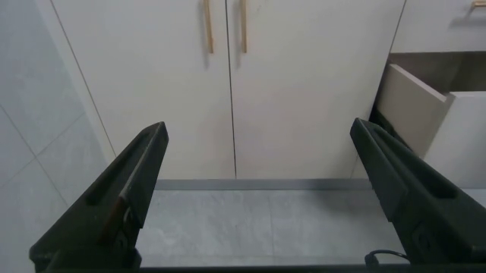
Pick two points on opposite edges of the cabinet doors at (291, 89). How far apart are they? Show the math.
Actual size ≈ 40.4 cm
Endpoints: (231, 89), (377, 89)
Size in the image = 377 - 231 = 146 px
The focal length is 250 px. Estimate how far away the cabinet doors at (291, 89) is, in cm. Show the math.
Depth = focal length · actual size / size in the image = 250 · 40.4 / 146 = 69.2 cm
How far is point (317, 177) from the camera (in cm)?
89.0
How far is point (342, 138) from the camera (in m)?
0.785
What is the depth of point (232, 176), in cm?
89.0
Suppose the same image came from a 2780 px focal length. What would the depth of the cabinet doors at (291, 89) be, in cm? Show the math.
Depth = focal length · actual size / size in the image = 2780 · 40.4 / 146 = 769.3 cm
